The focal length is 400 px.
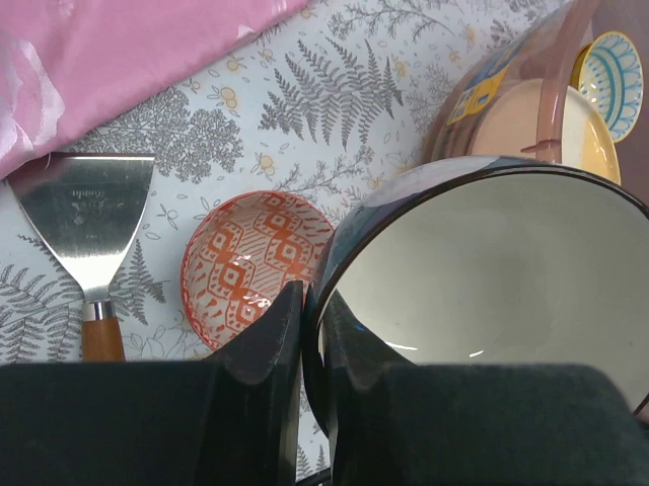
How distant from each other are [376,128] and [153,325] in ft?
0.85

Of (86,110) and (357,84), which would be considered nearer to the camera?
(86,110)

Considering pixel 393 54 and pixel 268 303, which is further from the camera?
pixel 393 54

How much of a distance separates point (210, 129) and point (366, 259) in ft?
0.68

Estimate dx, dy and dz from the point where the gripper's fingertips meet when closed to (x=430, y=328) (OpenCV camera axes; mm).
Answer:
(48, 15, 12)

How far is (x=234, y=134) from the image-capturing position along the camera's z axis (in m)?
0.31

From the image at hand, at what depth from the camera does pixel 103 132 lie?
10.61 inches

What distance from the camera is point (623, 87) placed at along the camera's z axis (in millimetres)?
478

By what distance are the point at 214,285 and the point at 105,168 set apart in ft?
0.36

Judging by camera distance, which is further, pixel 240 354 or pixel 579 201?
pixel 579 201

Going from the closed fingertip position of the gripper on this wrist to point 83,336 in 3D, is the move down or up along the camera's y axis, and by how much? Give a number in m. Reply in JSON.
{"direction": "down", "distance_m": 0.039}

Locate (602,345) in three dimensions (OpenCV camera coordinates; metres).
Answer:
(0.100, 0.035, 0.138)

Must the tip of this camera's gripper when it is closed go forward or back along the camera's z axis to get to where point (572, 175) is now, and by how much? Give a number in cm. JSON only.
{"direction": "back", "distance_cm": 4.0}

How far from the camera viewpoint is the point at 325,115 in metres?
0.35

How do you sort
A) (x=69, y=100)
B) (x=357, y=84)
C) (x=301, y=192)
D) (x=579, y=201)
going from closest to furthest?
(x=579, y=201) < (x=69, y=100) < (x=301, y=192) < (x=357, y=84)

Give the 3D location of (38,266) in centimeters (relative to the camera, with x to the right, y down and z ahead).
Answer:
(-17.8, 1.3, 25.1)

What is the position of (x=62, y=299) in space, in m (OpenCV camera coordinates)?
(-0.166, 0.034, 0.257)

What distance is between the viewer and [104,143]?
0.27 metres

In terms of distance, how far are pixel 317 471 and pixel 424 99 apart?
368 millimetres

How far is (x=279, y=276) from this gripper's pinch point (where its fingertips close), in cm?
16.8

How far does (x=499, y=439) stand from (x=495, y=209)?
126mm

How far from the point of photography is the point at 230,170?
310 mm

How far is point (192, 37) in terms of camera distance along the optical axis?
0.925ft

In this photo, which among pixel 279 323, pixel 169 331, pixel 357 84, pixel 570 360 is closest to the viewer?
pixel 279 323

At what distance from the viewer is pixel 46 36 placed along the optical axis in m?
0.24

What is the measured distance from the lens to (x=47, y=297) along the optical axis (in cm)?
25.3
